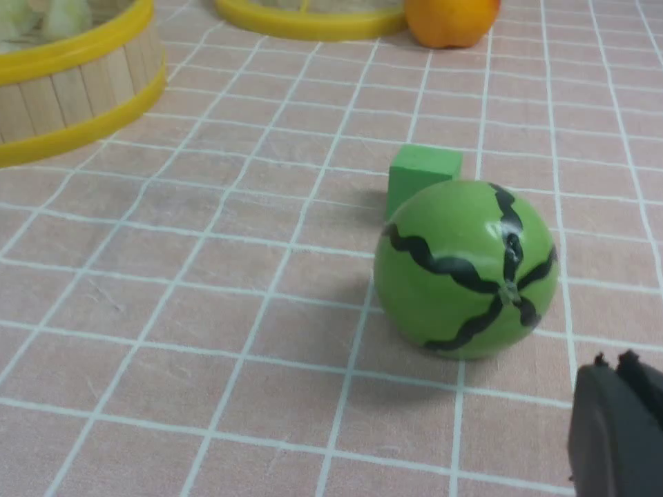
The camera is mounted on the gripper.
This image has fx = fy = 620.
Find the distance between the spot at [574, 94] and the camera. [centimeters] 49.0 cm
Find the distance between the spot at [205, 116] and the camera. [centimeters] 46.8 cm
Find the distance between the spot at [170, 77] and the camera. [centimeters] 51.7 cm
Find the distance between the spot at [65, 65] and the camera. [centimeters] 39.0 cm
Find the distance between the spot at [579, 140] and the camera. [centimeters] 43.9 cm
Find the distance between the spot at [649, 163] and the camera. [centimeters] 41.4 cm
